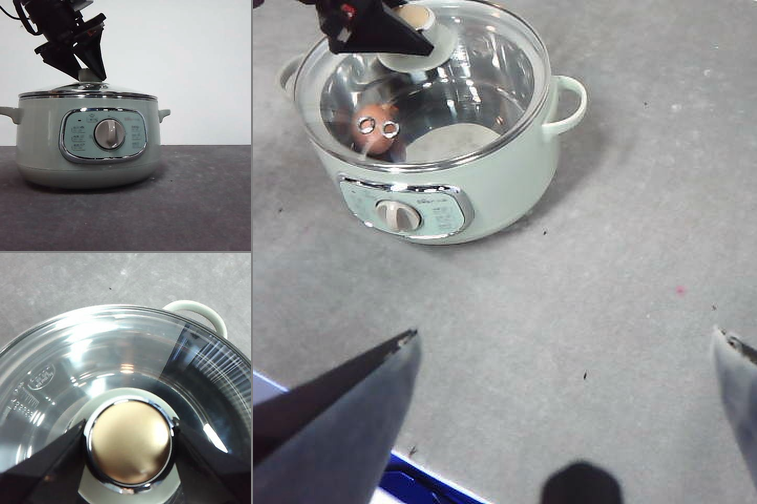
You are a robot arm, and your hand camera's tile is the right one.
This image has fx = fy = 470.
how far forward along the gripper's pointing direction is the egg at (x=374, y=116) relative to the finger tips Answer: 39.7 centimeters forward.
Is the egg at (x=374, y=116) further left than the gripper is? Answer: Yes.
